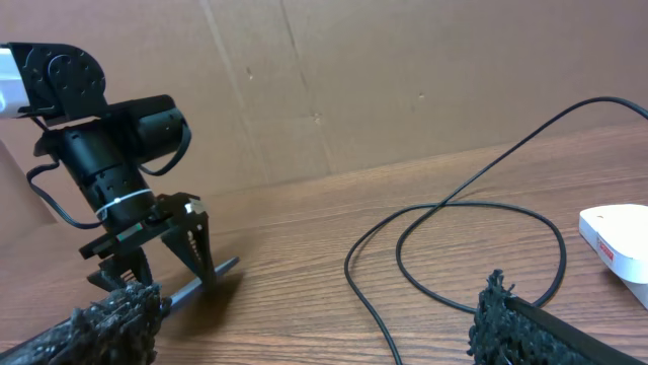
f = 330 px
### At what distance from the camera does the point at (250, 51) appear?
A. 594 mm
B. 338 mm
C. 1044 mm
A. 594 mm

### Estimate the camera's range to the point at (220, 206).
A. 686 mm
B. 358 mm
A. 686 mm

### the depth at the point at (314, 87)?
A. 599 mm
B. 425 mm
A. 599 mm

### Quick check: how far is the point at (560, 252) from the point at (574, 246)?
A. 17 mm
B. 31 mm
A. 17 mm

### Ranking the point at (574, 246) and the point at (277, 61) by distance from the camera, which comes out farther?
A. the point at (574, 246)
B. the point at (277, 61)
B. the point at (277, 61)

